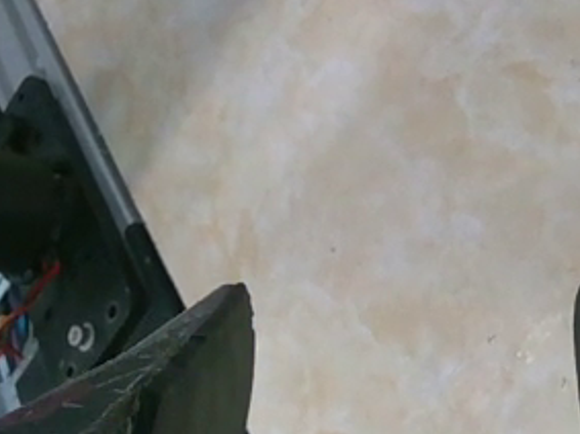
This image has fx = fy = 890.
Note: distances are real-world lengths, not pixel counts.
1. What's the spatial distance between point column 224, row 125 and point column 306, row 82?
They're about 0.053 m apart.
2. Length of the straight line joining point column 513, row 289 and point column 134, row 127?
Roughly 0.251 m in a straight line.
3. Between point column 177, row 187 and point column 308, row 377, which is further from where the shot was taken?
Point column 177, row 187 is more distant.
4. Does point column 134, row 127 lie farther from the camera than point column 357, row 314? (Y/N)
Y.
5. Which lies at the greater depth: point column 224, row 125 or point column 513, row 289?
The farther one is point column 224, row 125.
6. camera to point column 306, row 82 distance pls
Around 0.380 m.
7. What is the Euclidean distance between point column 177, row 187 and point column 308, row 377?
Roughly 0.131 m in a straight line.
